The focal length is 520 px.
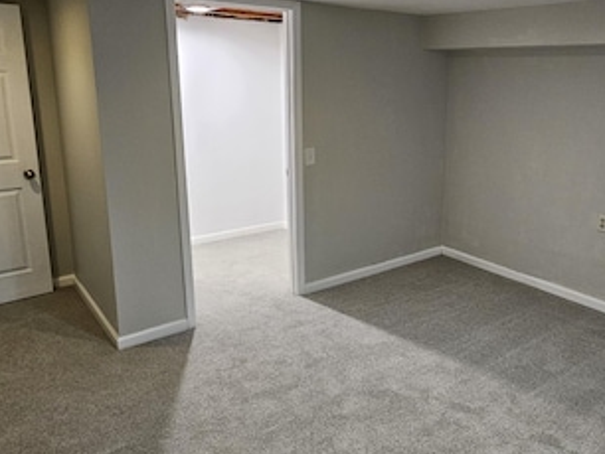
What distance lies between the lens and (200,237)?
548cm

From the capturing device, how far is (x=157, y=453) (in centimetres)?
249

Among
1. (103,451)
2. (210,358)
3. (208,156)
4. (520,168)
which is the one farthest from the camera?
(208,156)

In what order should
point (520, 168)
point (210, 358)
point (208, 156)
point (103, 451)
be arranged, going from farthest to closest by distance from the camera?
point (208, 156)
point (520, 168)
point (210, 358)
point (103, 451)

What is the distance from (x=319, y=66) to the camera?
3638 mm

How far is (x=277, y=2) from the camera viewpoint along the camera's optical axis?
3.31 meters

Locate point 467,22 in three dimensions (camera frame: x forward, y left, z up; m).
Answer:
(3.67, -1.26, 1.55)

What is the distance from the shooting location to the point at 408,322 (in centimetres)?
351

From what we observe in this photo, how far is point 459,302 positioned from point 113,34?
2.82 m

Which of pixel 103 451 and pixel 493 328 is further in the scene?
pixel 493 328

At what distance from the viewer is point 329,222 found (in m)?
4.04

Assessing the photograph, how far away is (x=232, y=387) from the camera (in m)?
2.92

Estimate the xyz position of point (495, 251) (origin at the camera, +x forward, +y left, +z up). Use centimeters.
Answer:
(424, -165, -20)

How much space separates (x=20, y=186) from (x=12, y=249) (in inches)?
18.2

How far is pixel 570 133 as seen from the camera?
3442mm

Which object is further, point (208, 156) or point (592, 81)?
point (208, 156)

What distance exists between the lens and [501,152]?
397 centimetres

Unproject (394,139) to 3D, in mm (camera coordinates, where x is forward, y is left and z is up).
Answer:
(4162, -782, 734)

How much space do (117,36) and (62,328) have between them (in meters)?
1.92

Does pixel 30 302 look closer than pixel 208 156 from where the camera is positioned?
Yes

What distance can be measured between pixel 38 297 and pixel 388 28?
3.29 metres

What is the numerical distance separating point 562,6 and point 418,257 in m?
2.40

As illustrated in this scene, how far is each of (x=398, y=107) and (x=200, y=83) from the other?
209cm
